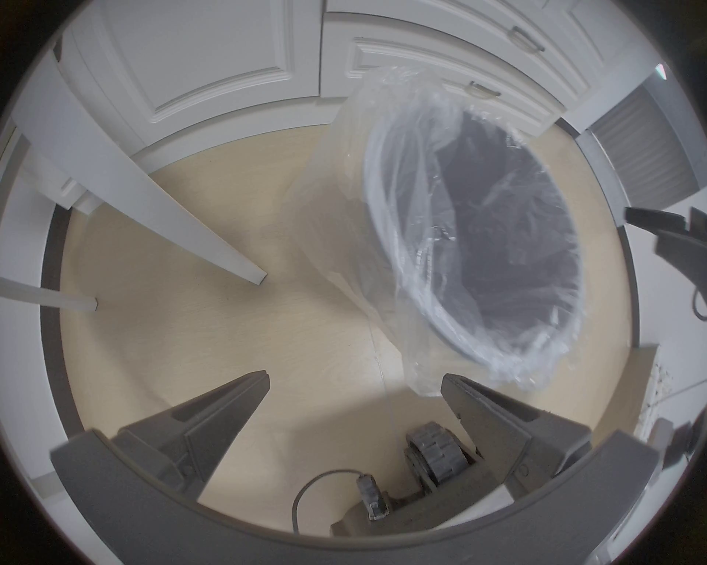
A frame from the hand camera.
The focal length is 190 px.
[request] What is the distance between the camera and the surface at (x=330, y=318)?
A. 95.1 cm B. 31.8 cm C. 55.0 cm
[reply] B
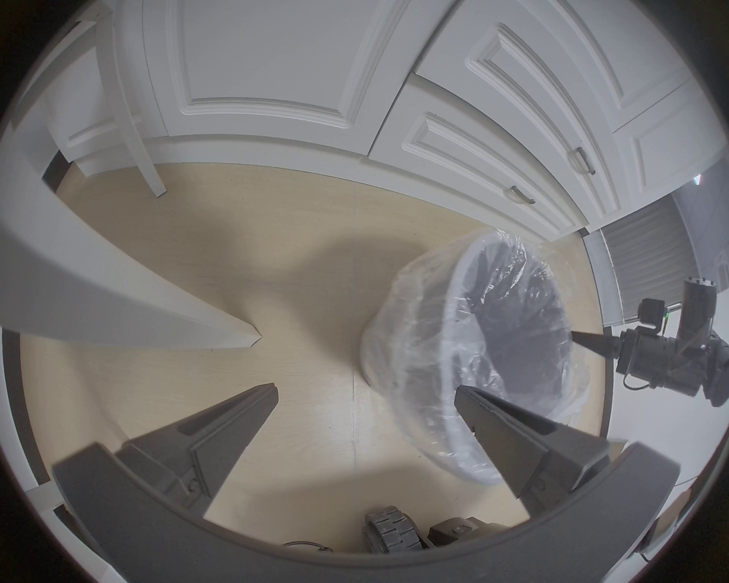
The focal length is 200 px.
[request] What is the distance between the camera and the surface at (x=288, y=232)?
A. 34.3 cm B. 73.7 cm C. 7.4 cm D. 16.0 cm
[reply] A
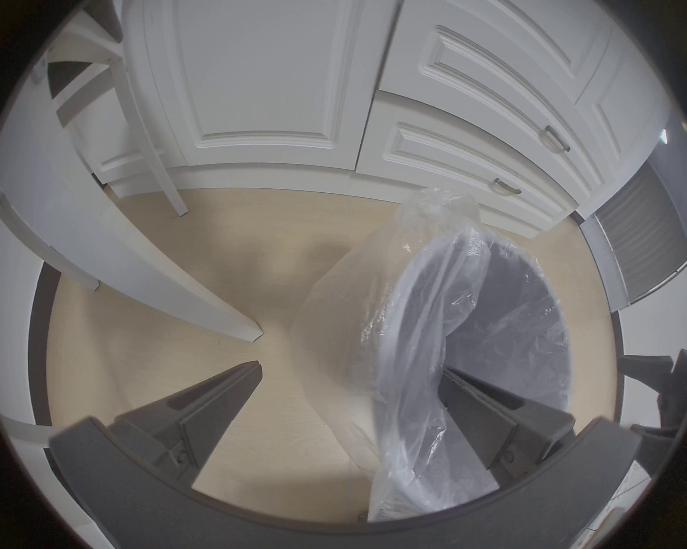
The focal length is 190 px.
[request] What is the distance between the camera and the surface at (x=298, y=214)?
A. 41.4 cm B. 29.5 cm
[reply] A
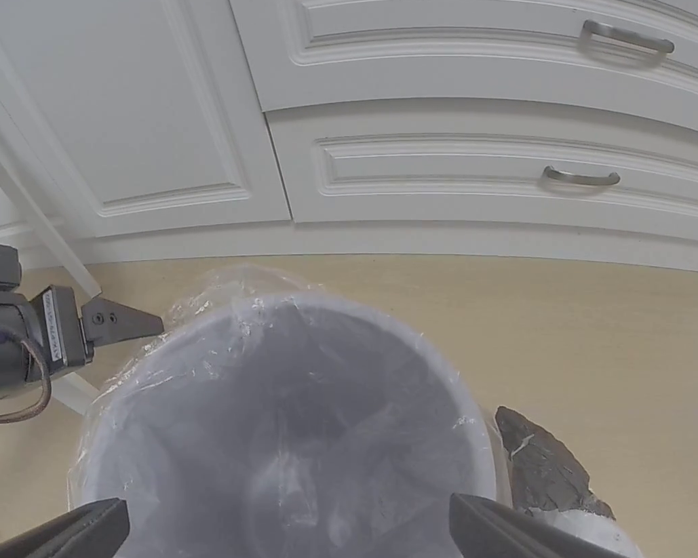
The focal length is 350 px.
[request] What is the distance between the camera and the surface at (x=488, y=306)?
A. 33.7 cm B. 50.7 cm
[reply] B
